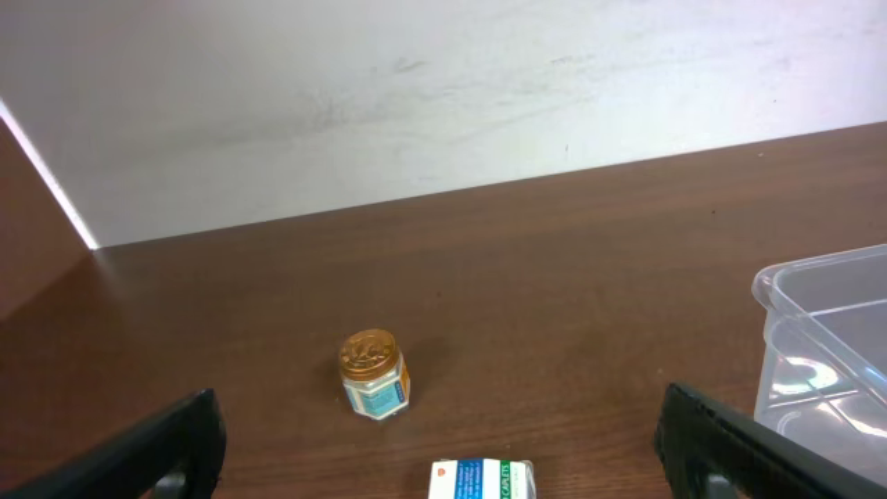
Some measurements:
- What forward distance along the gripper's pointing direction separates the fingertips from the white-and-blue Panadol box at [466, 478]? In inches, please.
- 3.3 in.
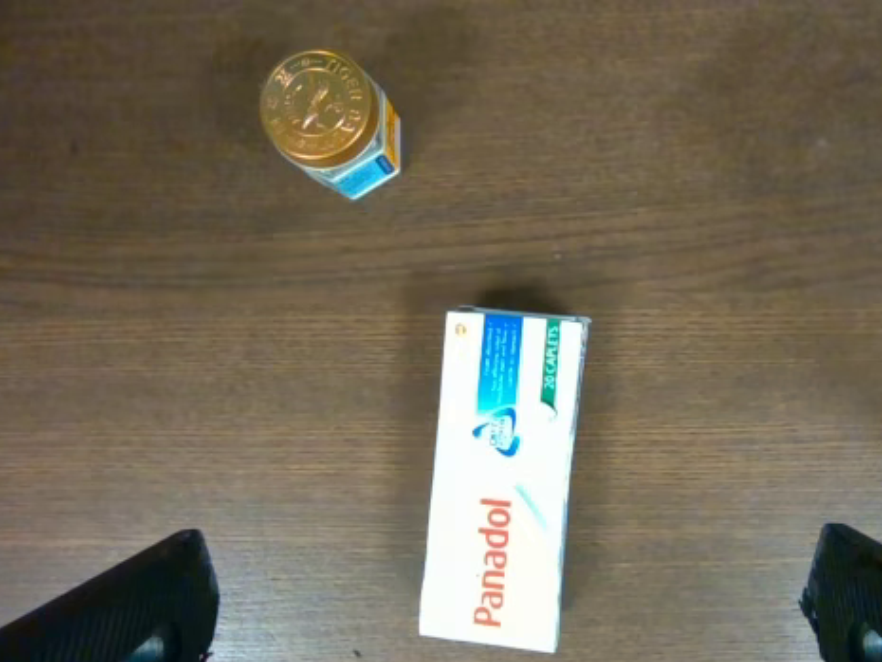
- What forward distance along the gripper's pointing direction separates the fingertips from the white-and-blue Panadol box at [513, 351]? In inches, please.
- 5.1 in.
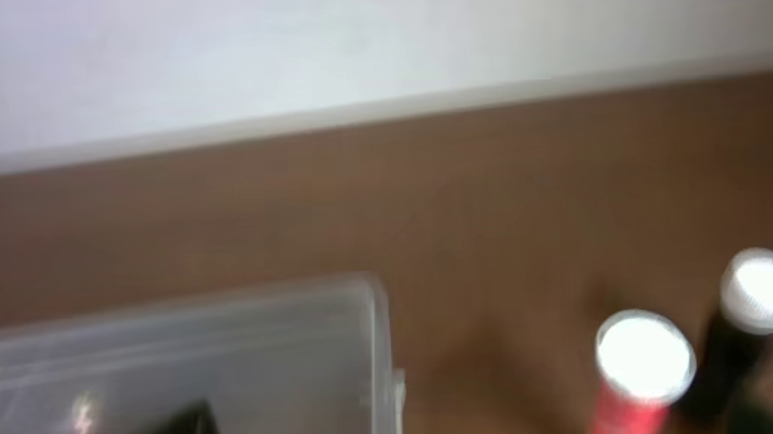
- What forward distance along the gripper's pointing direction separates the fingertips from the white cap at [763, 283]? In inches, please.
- 5.2 in.
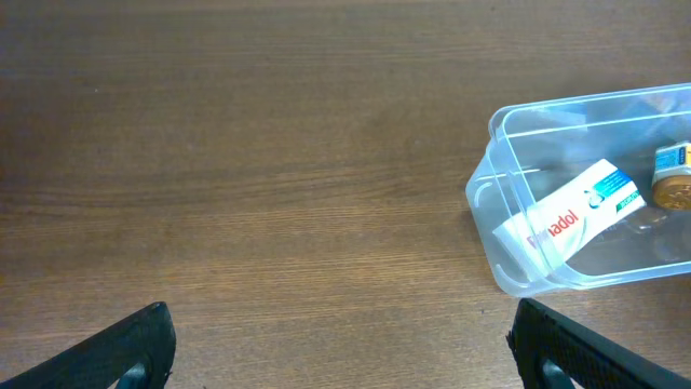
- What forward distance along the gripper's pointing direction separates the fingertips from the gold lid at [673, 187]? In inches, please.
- 8.5 in.
